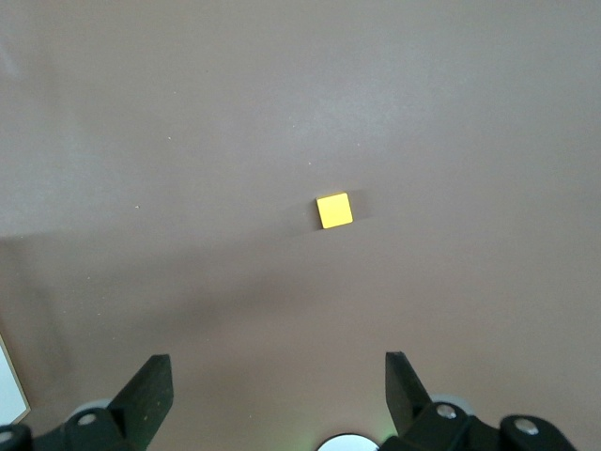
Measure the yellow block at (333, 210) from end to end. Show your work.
Physical size ≈ 5.1 cm
Opposite edges: (319, 214), (349, 206)
Size in pixels = √((349 - 319)² + (214 - 206)²) = 31 px
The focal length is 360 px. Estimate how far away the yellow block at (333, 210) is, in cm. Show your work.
Distance from the camera = focal length · physical size / size in pixels = 360 · 5.1 / 31 = 59.2 cm
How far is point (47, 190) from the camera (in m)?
0.642
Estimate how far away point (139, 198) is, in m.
0.644
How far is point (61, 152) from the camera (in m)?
0.631
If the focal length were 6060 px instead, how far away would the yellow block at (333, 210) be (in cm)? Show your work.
Distance from the camera = focal length · physical size / size in pixels = 6060 · 5.1 / 31 = 997.0 cm
